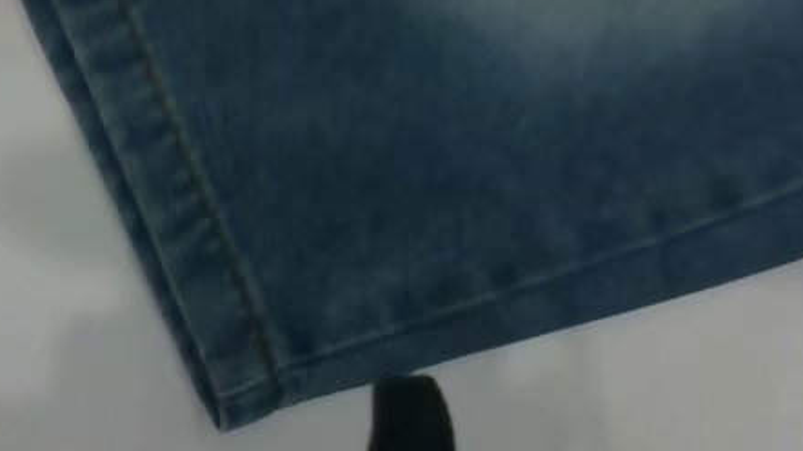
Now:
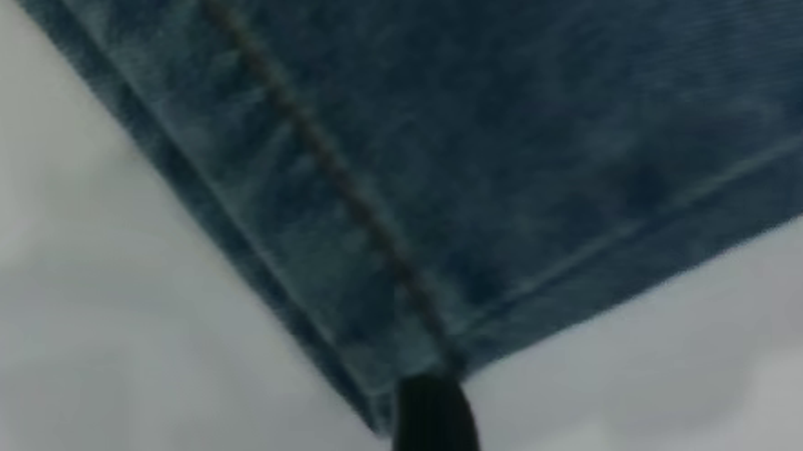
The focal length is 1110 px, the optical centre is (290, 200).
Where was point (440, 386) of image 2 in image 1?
on the gripper
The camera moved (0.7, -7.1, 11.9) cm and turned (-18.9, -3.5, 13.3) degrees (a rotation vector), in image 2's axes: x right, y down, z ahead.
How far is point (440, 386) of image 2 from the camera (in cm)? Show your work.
Match in image 1: it moves with the camera, so can't triangulate
Estimated depth ≈ 11.9 cm
